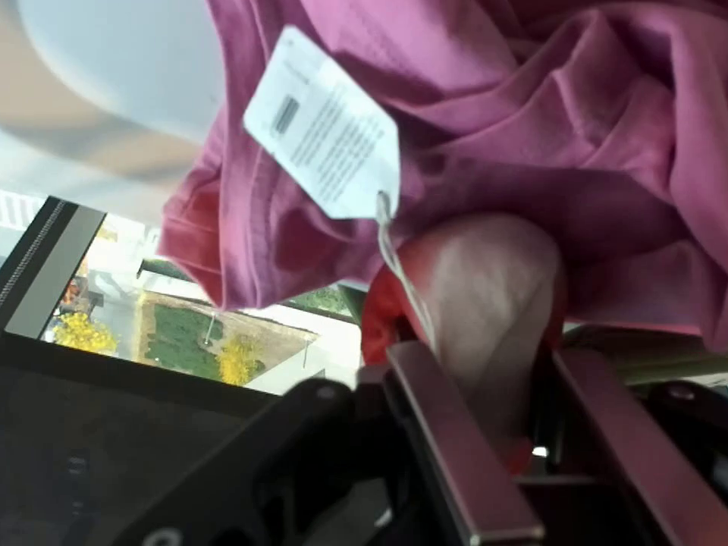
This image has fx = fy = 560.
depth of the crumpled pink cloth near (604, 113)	12.7 cm
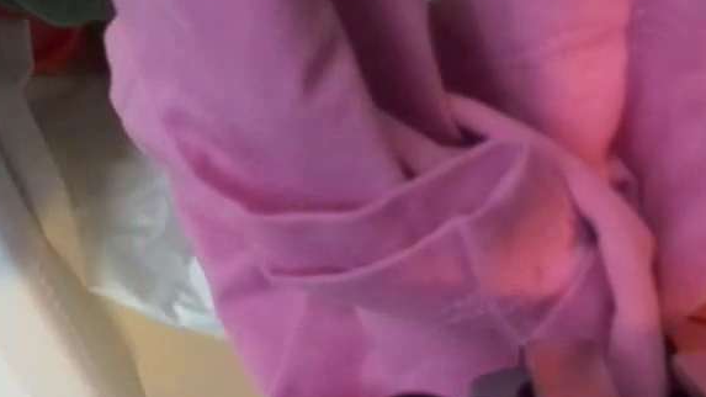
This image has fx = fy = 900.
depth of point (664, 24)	13.8 cm
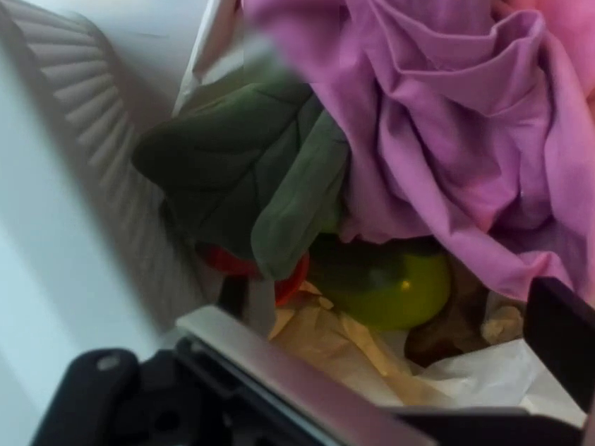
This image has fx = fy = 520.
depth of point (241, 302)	13.3 cm
